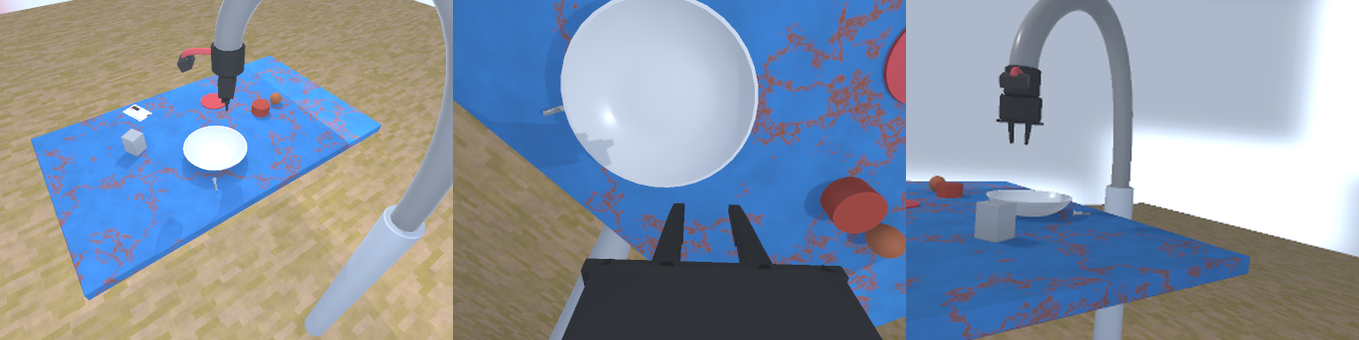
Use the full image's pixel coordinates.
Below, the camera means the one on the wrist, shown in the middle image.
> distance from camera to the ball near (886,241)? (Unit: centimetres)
Roughly 28.3 centimetres from the viewpoint.
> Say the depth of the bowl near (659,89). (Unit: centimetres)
Estimated at 23.9 centimetres.
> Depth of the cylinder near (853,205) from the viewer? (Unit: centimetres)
I'd say 26.2 centimetres.
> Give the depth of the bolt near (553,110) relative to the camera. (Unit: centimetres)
About 25.4 centimetres from the camera.
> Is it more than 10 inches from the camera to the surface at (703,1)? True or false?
False
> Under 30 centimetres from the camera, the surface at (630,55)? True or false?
True
